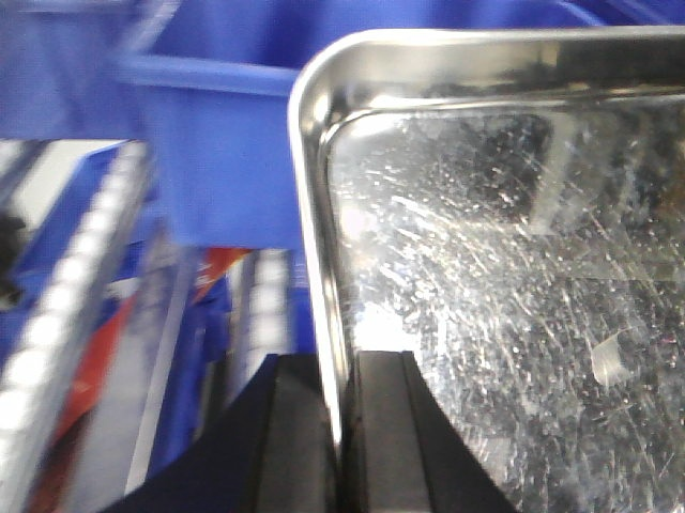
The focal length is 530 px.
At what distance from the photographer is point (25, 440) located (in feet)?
1.158

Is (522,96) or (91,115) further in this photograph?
(91,115)

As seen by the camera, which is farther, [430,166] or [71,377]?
[71,377]

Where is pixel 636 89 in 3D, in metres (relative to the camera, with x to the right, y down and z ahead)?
(0.116, -0.053, 0.199)

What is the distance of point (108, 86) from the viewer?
2.015ft

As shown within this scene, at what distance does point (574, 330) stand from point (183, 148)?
310 mm

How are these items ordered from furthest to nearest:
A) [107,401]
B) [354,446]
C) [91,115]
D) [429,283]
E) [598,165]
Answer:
[91,115] > [107,401] > [598,165] > [429,283] > [354,446]

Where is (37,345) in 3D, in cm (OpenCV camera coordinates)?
(-22.2, 8.9, 41.0)

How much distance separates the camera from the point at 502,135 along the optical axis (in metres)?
0.157

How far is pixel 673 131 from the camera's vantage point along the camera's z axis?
0.206 metres

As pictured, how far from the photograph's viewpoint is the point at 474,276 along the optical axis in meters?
0.145

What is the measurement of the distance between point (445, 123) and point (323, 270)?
0.198 feet

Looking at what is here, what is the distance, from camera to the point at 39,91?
23.74 inches

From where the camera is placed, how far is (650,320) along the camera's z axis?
0.165m

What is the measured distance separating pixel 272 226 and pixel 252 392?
0.353 metres

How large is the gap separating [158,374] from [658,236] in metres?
0.345

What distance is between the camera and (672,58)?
201 millimetres

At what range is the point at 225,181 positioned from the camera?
0.415m

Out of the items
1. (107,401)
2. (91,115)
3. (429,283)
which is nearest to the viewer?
(429,283)

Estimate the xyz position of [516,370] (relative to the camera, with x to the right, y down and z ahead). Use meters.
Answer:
(0.049, 0.037, 0.139)

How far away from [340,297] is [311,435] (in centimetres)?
6.2

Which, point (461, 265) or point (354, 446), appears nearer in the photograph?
point (354, 446)

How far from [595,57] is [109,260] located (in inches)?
17.84
